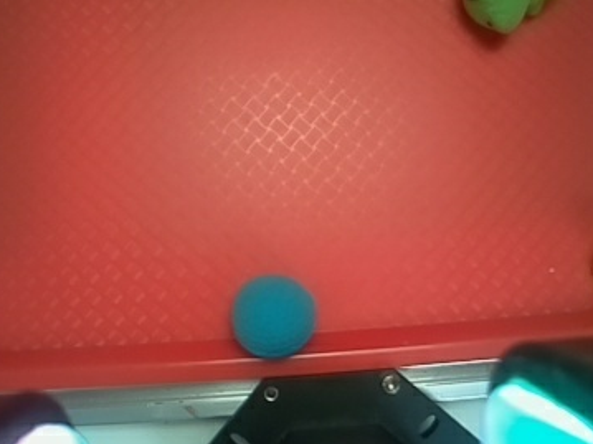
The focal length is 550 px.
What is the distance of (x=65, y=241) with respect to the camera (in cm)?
28.4

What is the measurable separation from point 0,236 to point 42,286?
0.114 feet

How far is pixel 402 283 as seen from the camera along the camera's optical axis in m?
0.288

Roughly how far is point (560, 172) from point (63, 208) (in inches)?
10.54

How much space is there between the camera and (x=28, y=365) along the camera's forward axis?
0.271m

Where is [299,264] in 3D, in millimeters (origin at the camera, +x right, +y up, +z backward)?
(2, -22, -287)

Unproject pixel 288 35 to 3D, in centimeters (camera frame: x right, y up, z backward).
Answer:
(-0.4, 10.1, -29.5)

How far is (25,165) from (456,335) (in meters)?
0.244

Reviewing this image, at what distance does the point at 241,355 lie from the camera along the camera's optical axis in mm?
272

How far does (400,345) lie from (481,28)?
0.178 meters

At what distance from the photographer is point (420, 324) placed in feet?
0.942

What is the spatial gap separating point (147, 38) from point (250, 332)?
6.52 inches

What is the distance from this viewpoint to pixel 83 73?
0.953 feet

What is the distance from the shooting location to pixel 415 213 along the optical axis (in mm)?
291

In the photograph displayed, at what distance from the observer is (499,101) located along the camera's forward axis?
0.295m

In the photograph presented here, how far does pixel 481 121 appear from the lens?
295 millimetres

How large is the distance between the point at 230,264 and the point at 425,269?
0.103 meters

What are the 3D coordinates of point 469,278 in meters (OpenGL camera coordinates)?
(0.092, -0.030, -0.289)
